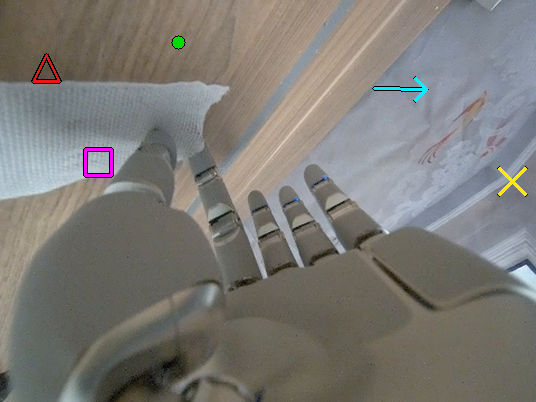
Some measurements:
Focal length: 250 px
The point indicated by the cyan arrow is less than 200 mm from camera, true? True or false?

false

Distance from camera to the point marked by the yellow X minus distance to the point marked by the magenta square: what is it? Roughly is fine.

245 mm

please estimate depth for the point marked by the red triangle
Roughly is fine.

77 mm

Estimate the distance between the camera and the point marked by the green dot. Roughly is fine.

105 mm

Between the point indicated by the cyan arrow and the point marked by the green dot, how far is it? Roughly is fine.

418 mm

